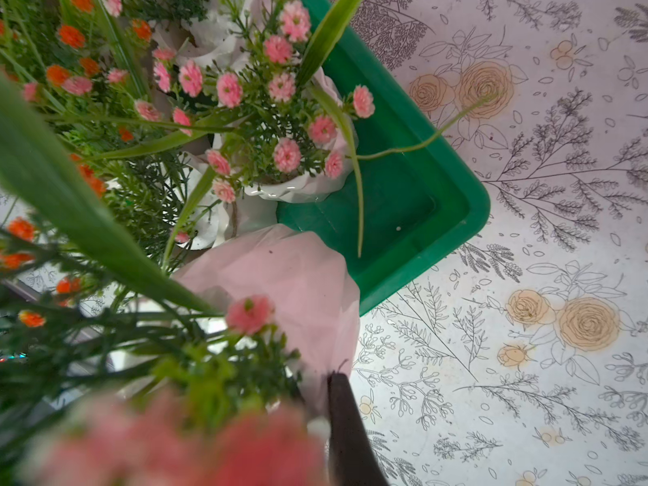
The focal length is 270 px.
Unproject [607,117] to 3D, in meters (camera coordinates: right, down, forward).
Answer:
(0.199, -0.082, 0.196)

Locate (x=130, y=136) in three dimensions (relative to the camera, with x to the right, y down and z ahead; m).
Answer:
(-0.096, -0.049, 0.131)

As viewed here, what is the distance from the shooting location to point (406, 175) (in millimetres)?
230

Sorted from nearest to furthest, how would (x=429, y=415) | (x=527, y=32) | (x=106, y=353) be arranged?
(x=106, y=353)
(x=527, y=32)
(x=429, y=415)

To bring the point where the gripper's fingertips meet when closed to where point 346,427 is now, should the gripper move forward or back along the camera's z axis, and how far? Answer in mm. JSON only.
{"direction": "back", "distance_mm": 25}

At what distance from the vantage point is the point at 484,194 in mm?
164

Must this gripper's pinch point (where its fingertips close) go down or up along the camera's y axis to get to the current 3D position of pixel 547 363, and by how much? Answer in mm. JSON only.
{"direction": "down", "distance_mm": 41}

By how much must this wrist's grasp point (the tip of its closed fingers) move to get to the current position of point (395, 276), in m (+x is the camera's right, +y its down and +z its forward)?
(0.050, -0.028, 0.086)

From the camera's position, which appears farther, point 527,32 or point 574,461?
point 574,461

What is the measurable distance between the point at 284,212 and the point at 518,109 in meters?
0.201

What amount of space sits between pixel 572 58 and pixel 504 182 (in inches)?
3.48

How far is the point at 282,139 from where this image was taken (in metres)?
0.105

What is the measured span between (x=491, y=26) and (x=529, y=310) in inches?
8.07

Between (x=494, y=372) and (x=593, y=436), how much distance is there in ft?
0.278

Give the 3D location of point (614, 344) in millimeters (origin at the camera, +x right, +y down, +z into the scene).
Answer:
(219, 72, 214)

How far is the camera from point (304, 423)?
75mm

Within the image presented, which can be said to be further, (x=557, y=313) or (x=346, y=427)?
(x=557, y=313)

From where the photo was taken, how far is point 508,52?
0.204m

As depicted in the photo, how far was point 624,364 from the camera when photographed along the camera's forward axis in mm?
215

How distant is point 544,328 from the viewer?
22.3cm

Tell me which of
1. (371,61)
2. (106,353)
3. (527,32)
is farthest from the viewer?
(527,32)

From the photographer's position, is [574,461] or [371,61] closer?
[371,61]

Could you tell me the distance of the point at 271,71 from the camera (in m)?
0.100

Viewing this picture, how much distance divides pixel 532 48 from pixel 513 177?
8.6 centimetres

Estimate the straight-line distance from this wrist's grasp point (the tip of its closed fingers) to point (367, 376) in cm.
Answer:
18.6

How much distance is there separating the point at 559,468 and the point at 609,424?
0.053m

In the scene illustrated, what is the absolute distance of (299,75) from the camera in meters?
0.104
